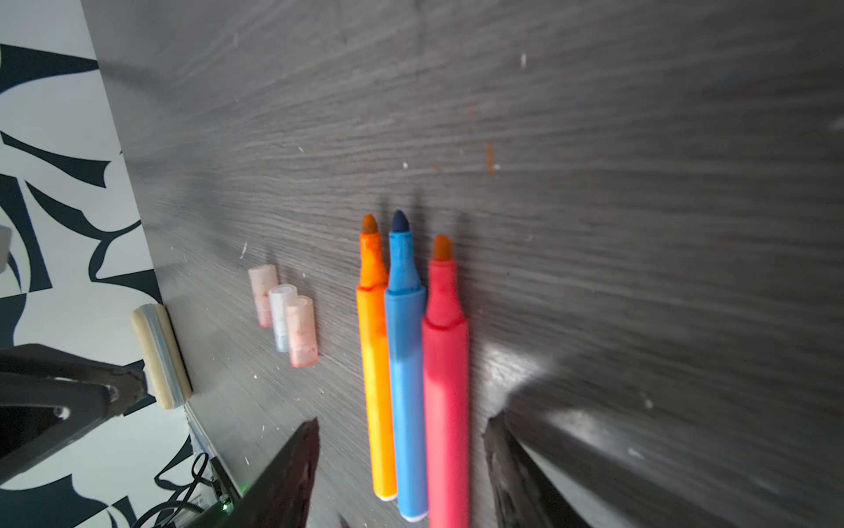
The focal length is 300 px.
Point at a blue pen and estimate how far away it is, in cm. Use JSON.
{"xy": [407, 365], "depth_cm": 10.7}
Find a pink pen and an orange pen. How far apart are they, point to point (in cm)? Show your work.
Pink pen: pixel (445, 388), depth ~ 9.8 cm
Orange pen: pixel (377, 365), depth ~ 11.8 cm
Offset across the image ~ 2.4 cm
Depth offset = 11.8 - 9.8 = 2.0 cm
Distance = sqrt(offset across the image**2 + depth offset**2) = sqrt(2.4**2 + 2.0**2) = 3.1 cm
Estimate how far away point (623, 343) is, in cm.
7.1
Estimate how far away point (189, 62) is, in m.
0.206
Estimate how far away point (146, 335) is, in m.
0.499
